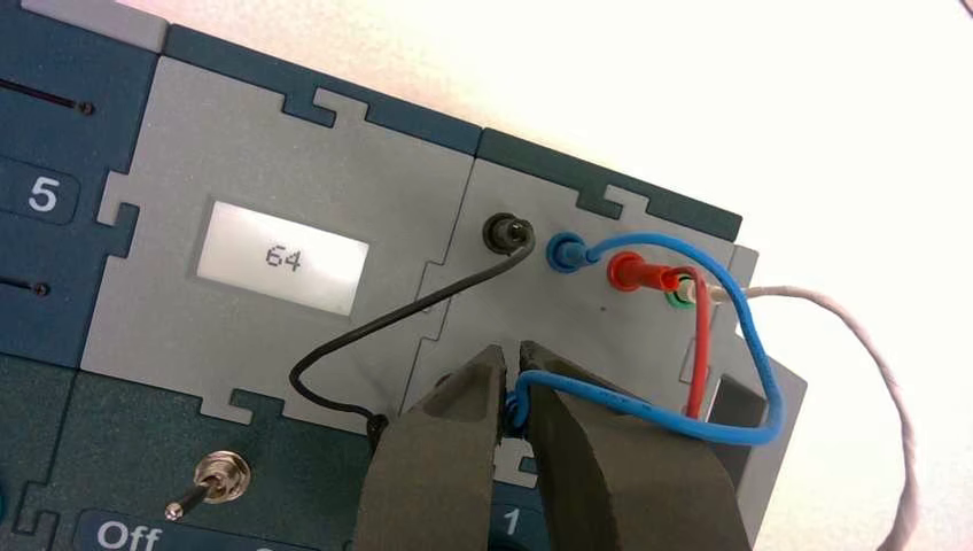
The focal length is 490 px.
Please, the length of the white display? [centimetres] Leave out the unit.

4.9

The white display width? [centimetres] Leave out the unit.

2.5

